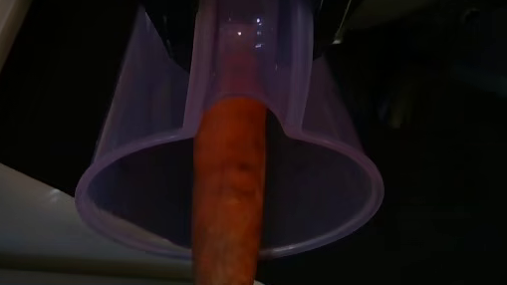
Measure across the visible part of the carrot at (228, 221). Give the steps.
Real size ≈ 1.8 cm
Edges: (192, 221), (262, 222)
Size in the image = √((262 − 192)² + (222 − 221)²) = 70 px
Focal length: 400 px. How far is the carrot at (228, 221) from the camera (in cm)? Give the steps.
Distance from the camera = focal length × real size / size in the image = 400 × 1.8 / 70 = 10.3 cm
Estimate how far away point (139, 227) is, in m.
0.14
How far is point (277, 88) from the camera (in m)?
0.09
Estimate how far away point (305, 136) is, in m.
0.09
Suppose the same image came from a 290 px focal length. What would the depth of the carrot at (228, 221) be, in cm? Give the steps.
Distance from the camera = focal length × real size / size in the image = 290 × 1.8 / 70 = 7.5 cm
